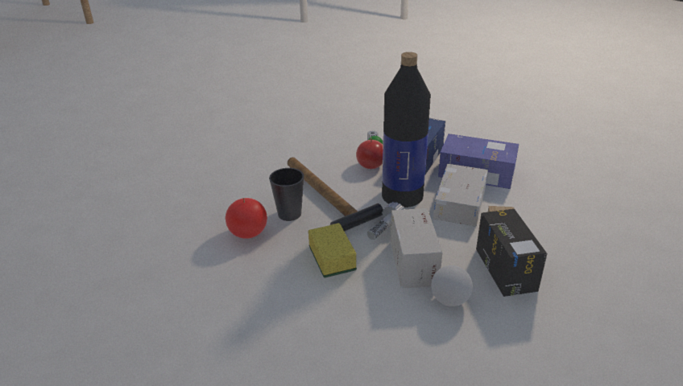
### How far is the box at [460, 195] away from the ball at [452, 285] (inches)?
10.7

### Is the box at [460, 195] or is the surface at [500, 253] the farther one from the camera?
box at [460, 195]

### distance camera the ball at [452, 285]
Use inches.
36.3

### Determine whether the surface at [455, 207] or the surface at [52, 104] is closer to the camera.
surface at [455, 207]

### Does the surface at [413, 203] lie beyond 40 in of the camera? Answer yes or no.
yes

